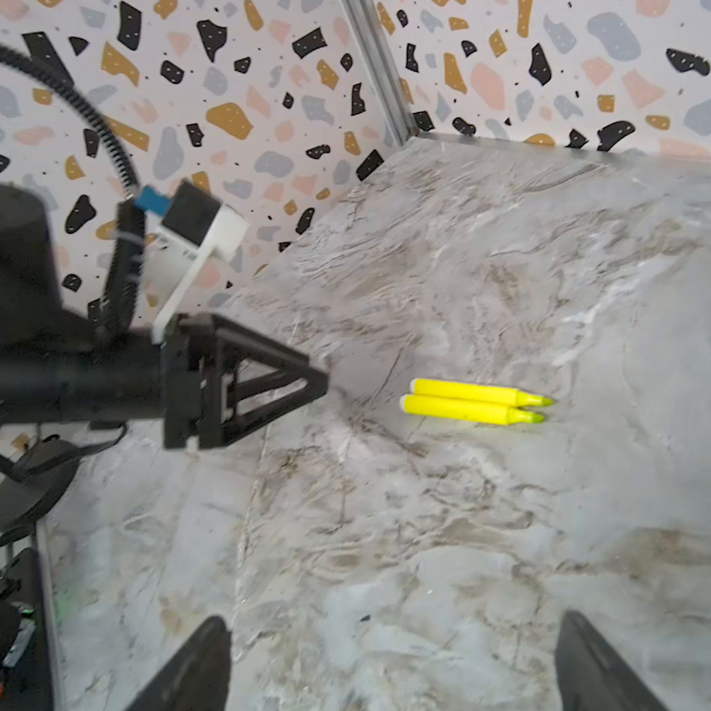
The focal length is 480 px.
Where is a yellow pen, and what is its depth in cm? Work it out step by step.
Location: (510, 396)
Edge pixels: (411, 385), (553, 402)
Size in the image = √((553 - 411)² + (402 - 385)²) = 143 px
Actual size ≈ 11.9 cm
Depth = focal length · actual size / size in the image = 480 · 11.9 / 143 = 39.9 cm
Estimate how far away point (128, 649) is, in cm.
38.9
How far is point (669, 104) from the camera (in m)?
0.486
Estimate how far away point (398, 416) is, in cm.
42.5
